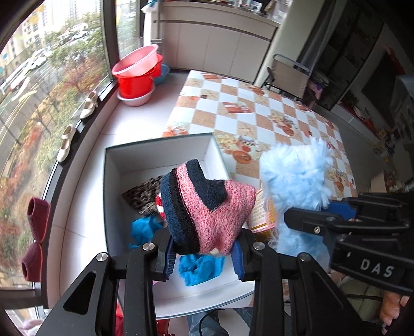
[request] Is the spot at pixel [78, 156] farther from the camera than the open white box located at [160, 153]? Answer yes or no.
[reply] Yes.
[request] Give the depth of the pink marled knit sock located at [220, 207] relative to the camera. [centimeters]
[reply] 8.2 cm.
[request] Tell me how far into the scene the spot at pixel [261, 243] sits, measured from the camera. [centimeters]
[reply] 8.0 cm.
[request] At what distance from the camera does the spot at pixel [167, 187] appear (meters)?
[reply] 0.085 m.
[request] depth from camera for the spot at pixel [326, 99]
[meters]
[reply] 1.578 m.
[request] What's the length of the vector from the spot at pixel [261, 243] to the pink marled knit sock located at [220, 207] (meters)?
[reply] 0.033 m.
